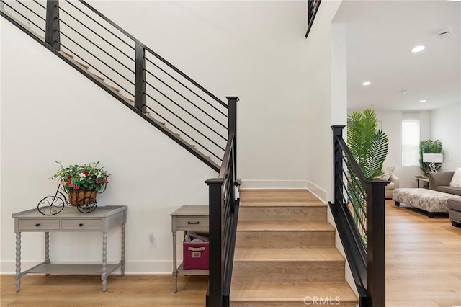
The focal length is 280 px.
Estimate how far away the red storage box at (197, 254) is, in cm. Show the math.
Endpoints: (195, 242), (195, 269)
Physical size ≈ 28.6 cm
Apparent size = 269 - 242 = 27 px
Depth = focal length * physical size / apparent size = 280 * 28.6 / 27 = 296.6 cm
